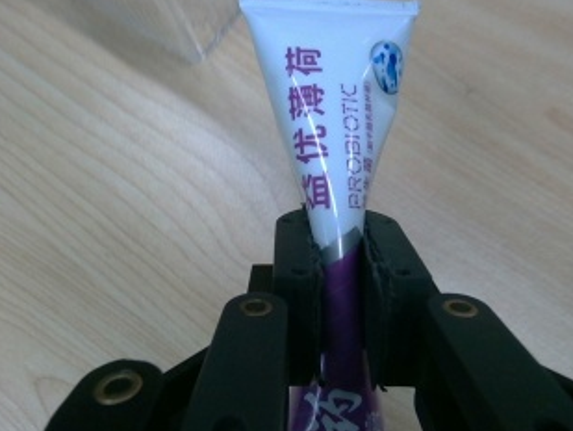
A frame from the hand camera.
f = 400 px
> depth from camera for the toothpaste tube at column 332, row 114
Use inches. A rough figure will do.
3
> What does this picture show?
Black gripper jaws are pinching a white and purple tube with Chinese lettering above a light wood-grain surface, with part of a clear plastic object at the top left.
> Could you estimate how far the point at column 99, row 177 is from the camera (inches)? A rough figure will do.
8
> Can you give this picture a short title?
Gripper holding a probiotic tube
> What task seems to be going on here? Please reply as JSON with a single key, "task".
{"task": "gripping a white and purple tube"}
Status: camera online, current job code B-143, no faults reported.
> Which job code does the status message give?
The current job code is B-143.
